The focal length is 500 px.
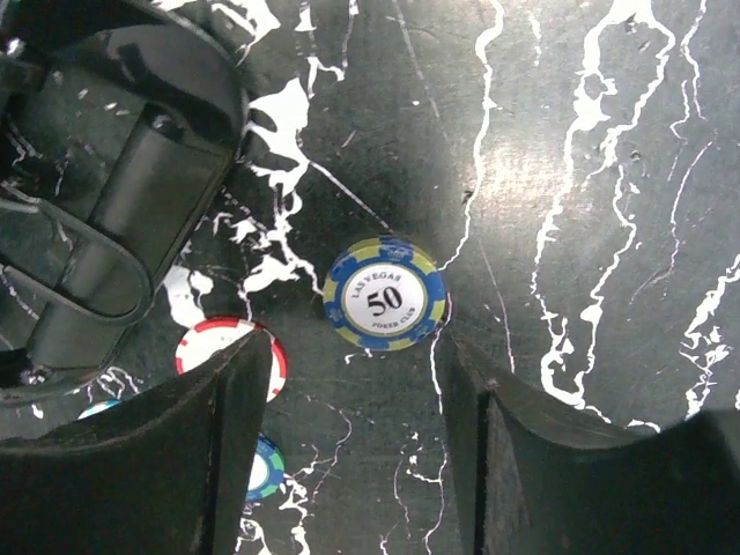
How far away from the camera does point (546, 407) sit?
8.7 cm

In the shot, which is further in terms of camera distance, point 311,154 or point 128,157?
point 311,154

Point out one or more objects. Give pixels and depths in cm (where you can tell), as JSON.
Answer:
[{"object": "blue-green chip", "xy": [265, 468], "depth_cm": 20.7}, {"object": "red chip", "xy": [223, 343]}]

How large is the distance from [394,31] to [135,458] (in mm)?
118

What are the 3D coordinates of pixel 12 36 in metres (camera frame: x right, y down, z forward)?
(-0.067, -0.045, 0.094)

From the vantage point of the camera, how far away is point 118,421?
0.080 m

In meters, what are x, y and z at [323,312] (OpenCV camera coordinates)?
(-0.016, 0.012, 0.174)

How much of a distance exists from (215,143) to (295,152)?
2.5cm

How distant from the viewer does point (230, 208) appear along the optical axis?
0.157 m

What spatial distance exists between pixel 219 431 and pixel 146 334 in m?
0.093

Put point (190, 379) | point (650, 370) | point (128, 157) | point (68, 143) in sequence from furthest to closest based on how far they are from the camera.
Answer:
point (650, 370) → point (68, 143) → point (128, 157) → point (190, 379)

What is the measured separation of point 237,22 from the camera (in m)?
0.133

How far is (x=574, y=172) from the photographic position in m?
0.150

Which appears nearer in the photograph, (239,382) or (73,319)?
(239,382)

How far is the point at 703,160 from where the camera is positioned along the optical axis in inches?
5.83

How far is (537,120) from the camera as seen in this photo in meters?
0.144

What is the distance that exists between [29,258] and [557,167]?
0.502 feet

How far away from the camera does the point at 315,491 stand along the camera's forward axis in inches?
8.56
